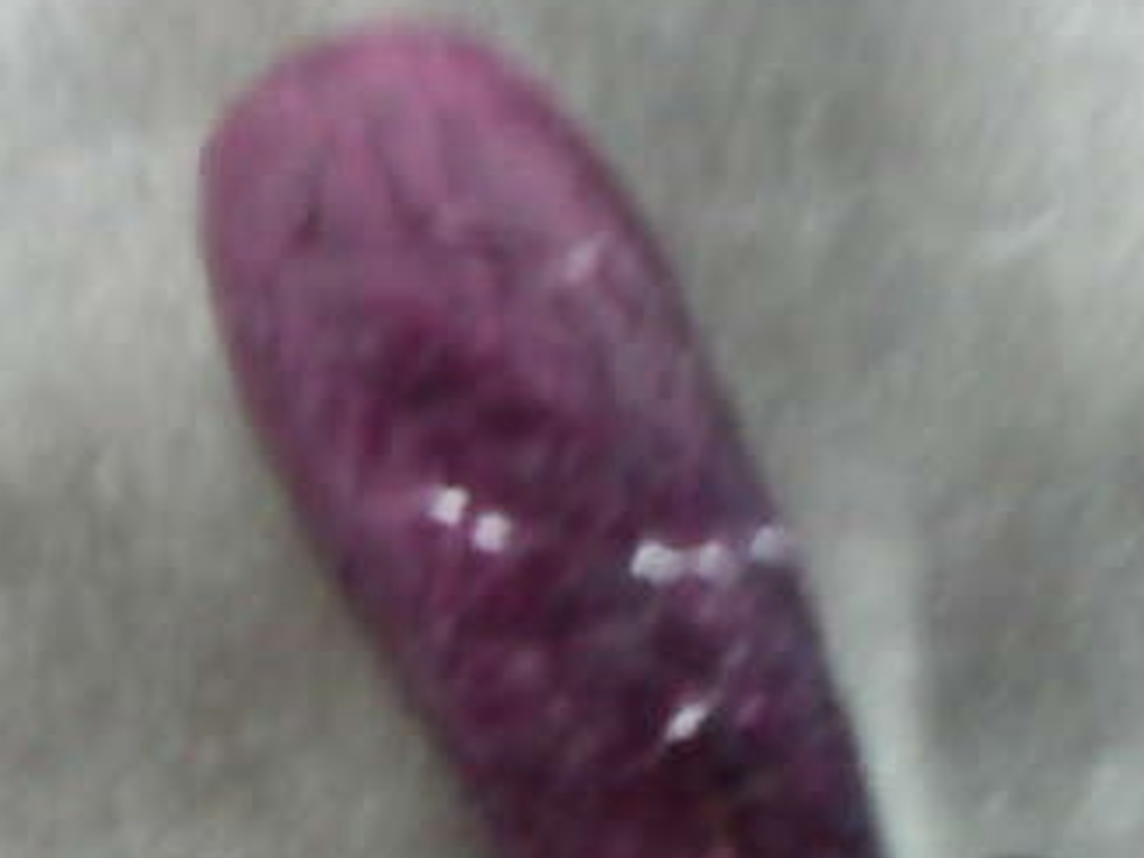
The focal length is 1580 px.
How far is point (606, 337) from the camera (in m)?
0.13
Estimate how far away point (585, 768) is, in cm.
13.1
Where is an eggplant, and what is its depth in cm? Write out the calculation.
Location: (589, 702)
Edges: (484, 821), (825, 667)
Size in the image = sqrt((825 - 484)^2 + (821 - 667)^2) = 374 px
Actual size ≈ 3.3 cm
Depth = focal length * actual size / size in the image = 1580 * 3.3 / 374 = 13.9 cm
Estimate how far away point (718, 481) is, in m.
0.14
